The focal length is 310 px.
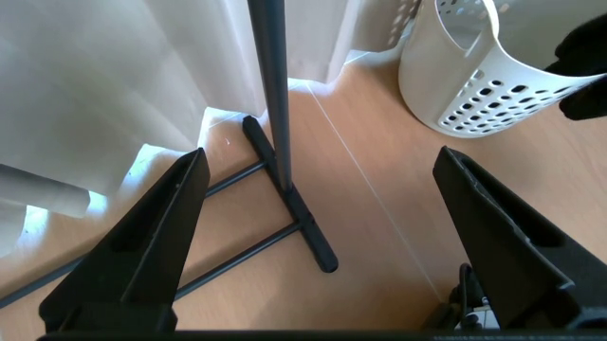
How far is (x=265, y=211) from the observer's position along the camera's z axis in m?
0.726

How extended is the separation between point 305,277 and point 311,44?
1.646 ft

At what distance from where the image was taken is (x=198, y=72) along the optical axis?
0.606m

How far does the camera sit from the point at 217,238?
71.0 centimetres

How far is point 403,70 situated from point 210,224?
59.2 centimetres

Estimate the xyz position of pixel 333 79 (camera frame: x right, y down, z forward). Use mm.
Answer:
(81, -231, 793)

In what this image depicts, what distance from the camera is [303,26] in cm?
61.3

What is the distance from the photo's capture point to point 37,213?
0.721 m

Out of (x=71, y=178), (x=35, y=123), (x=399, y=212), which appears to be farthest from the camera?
(x=399, y=212)

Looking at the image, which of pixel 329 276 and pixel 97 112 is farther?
pixel 329 276

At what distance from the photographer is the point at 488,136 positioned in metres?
0.782

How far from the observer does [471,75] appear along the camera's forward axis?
1.709 ft

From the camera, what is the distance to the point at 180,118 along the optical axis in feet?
2.106

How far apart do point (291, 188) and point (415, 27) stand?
424 millimetres

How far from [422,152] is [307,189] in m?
0.300

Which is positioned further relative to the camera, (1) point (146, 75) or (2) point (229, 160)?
(2) point (229, 160)

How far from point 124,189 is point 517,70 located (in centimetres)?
81.9

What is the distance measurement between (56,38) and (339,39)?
18.45 inches

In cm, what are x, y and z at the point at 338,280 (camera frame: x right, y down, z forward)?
(8.0, 24.5, 68.4)

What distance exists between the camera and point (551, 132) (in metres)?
0.791

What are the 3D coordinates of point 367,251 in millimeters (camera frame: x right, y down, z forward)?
(149, 185, 703)

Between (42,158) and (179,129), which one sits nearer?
(42,158)

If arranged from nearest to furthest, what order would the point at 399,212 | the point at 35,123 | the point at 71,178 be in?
the point at 35,123, the point at 71,178, the point at 399,212
